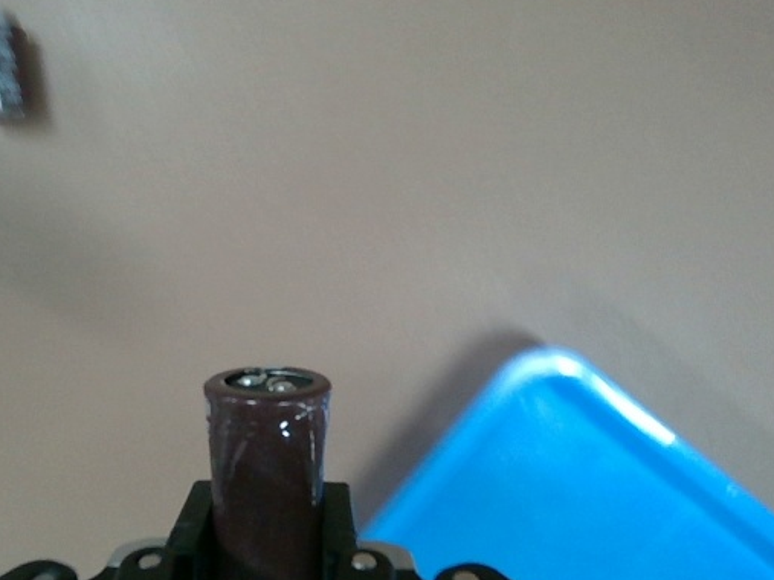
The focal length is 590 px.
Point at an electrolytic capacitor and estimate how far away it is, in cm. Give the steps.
Pixel: (266, 507)
Endpoints: (212, 510), (322, 510)
Size in the image = 322 − 212 = 110 px
Physical size ≈ 2.6 cm
Distance = focal length × physical size / size in the image = 590 × 2.6 / 110 = 13.9 cm
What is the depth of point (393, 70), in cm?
33.4
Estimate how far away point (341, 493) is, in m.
0.15
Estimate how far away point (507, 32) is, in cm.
33.3
